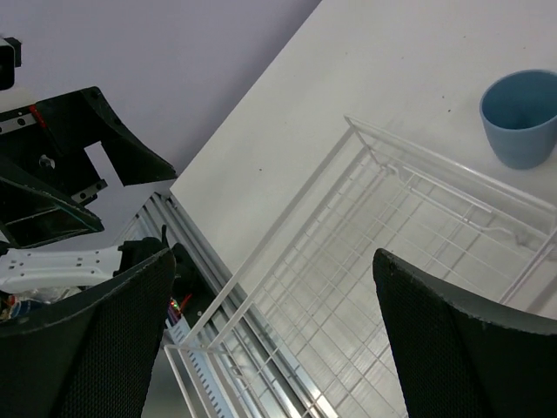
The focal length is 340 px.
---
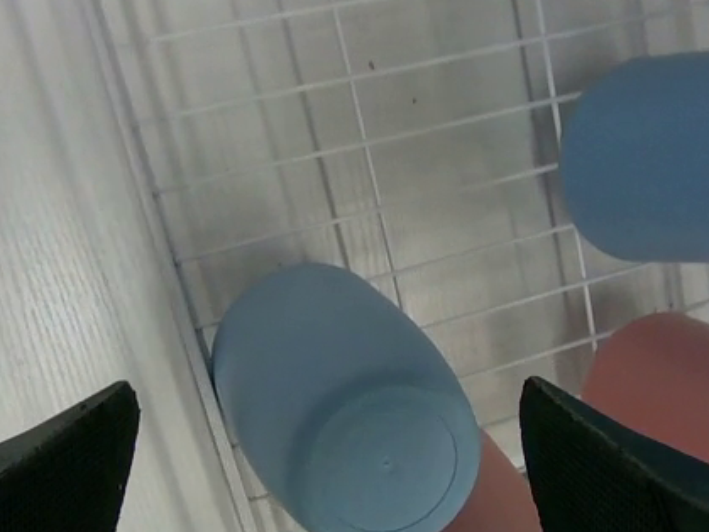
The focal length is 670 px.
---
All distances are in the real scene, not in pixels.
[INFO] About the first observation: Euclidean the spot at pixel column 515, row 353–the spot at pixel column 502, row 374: 0.7 centimetres
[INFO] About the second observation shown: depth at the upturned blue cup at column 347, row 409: 16.3 centimetres
